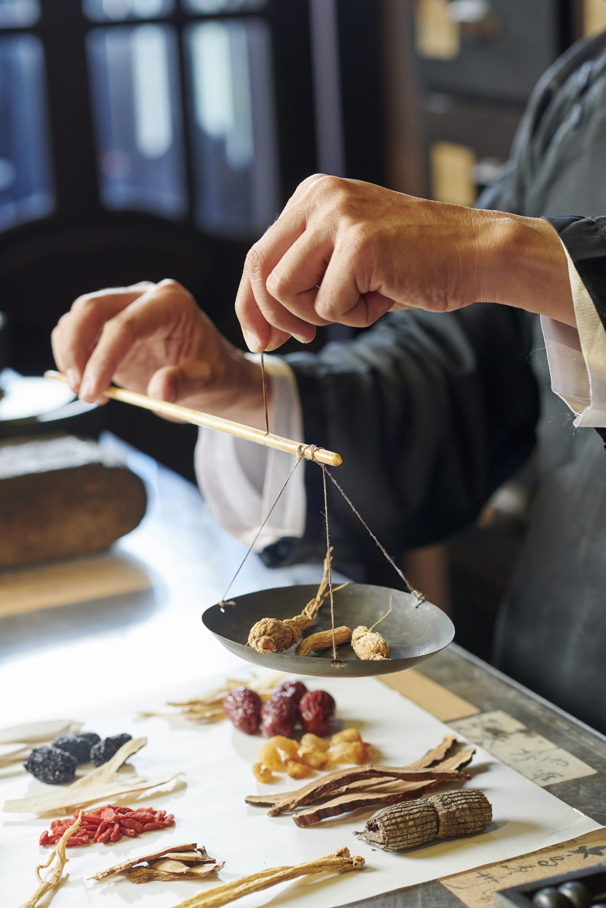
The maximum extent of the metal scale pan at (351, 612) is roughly 115 mm.
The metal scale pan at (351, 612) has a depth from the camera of 724 mm.
